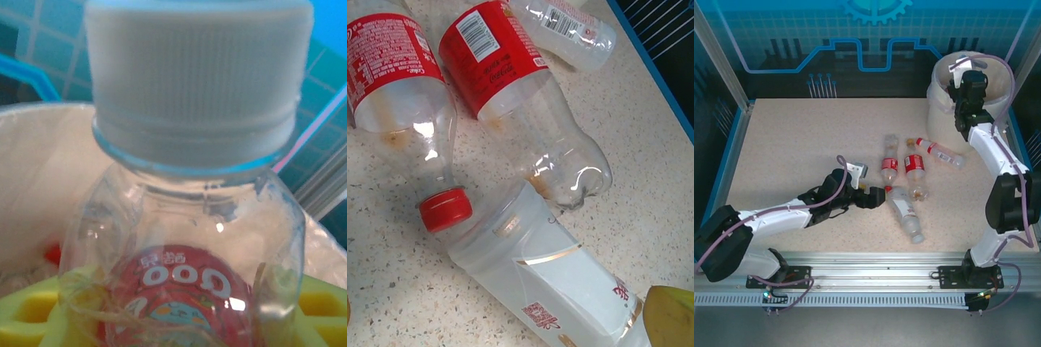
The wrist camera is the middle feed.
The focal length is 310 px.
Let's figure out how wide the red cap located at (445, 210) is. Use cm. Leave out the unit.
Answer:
2.0
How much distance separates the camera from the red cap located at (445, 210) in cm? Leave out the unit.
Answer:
17.1
